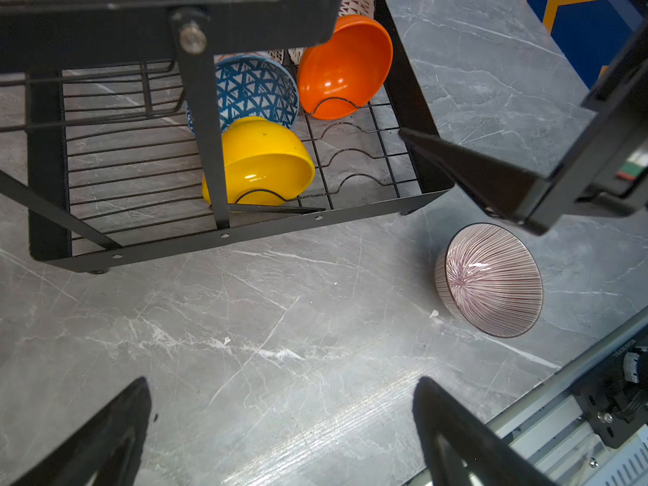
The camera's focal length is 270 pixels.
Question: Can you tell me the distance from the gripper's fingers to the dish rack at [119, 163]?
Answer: Around 32.2 centimetres to the dish rack at [119, 163].

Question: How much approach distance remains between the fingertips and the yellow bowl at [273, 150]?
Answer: About 16.6 centimetres, forward only.

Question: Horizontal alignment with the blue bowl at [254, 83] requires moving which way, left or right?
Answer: Hmm, left.

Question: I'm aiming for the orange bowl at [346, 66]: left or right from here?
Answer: Right!

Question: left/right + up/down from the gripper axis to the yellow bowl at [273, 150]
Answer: Move the gripper 1.0 centimetres left and 4.8 centimetres up.

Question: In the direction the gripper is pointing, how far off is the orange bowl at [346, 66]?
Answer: 32.7 centimetres more.

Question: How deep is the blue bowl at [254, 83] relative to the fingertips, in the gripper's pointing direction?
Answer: Around 22.6 centimetres forward.

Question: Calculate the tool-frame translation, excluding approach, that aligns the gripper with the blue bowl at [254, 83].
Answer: Aligning the claw with the blue bowl at [254, 83] in the tool frame takes 3.0 centimetres left and 9.4 centimetres up.

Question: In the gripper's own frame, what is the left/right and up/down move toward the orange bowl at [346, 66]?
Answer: The in-plane displacement from the gripper axis to the orange bowl at [346, 66] amounts to 7.4 centimetres right and 11.4 centimetres up.

